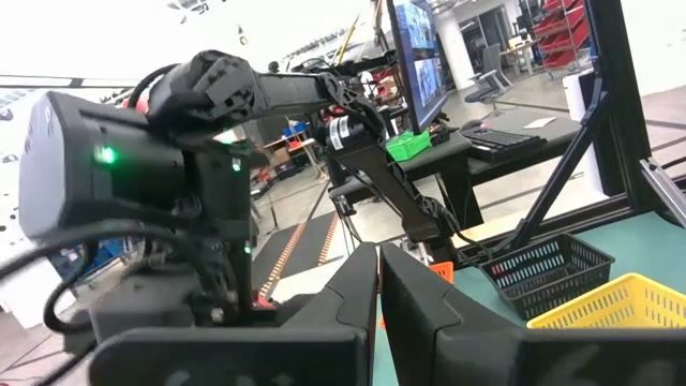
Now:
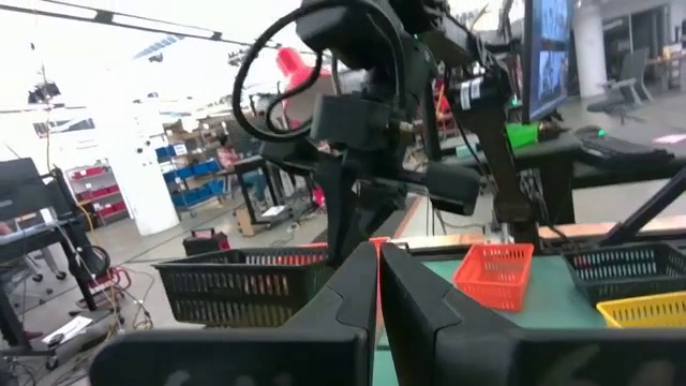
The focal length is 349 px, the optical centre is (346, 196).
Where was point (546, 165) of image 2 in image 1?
[444, 168]
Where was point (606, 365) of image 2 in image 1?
on the gripper
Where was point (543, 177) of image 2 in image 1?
[445, 179]
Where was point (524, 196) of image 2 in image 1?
[429, 216]
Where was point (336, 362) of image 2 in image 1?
on the gripper
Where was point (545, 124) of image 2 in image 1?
[434, 127]
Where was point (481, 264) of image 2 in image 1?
hidden
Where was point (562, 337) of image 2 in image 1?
on the gripper
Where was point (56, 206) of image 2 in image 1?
out of view
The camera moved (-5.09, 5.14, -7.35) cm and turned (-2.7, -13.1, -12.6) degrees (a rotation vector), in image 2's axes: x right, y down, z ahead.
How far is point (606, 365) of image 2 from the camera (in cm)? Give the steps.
In image 1: it moves with the camera, so can't triangulate
Estimated depth ≈ 3.5 cm
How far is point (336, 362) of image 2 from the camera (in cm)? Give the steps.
In image 1: it moves with the camera, so can't triangulate
Estimated depth ≈ 3.5 cm
